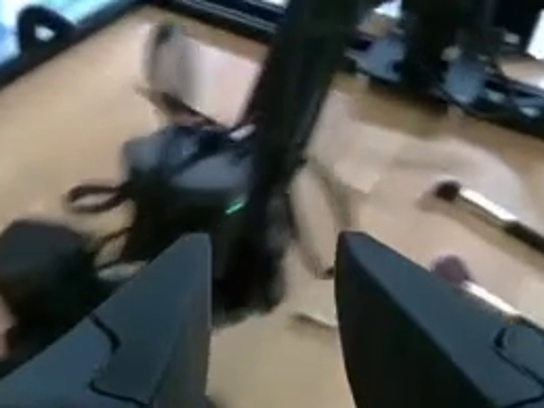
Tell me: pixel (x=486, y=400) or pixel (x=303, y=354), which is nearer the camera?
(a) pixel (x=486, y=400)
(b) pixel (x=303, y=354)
a

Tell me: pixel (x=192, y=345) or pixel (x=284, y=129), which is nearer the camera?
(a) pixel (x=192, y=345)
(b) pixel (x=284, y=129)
a

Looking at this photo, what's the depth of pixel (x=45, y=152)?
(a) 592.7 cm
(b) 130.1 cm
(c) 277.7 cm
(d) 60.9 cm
d

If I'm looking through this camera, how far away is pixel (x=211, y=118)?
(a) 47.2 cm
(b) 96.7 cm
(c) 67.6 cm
c

